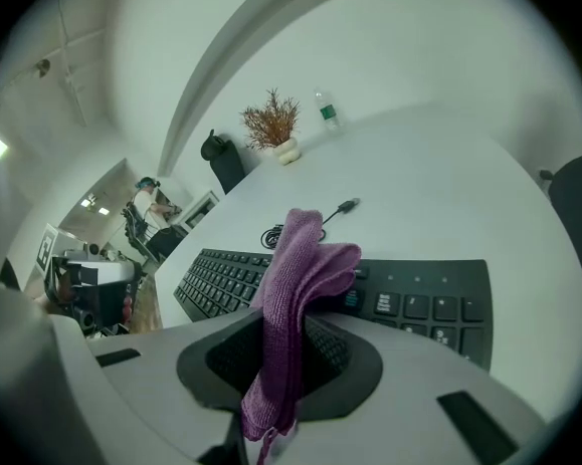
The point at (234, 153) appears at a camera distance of 982 millimeters.
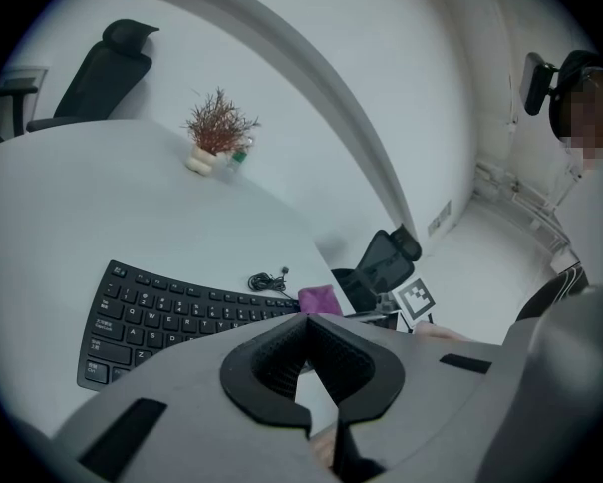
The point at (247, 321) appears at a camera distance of 177 millimeters.
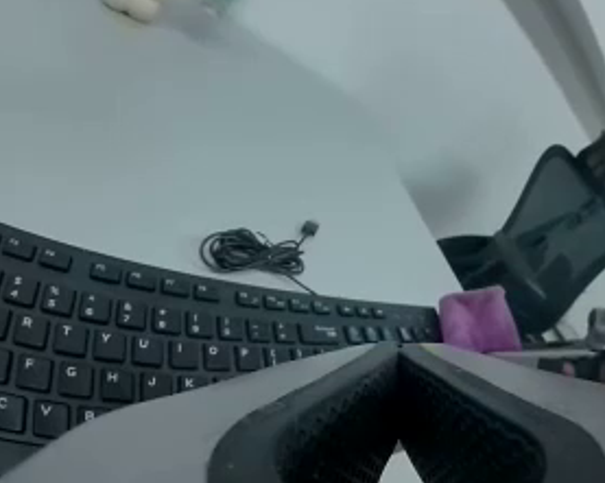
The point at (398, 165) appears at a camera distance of 1172 millimeters.
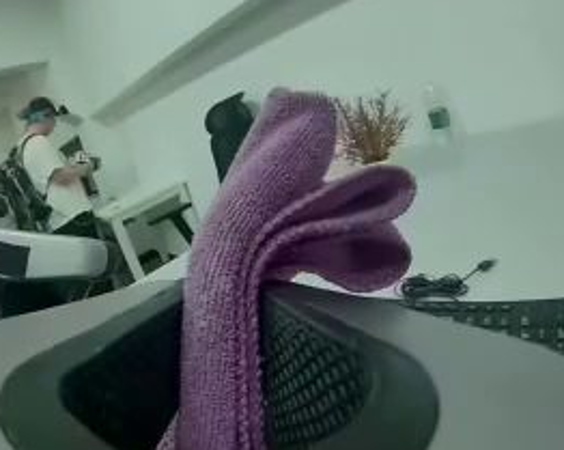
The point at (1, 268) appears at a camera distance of 161 millimeters.
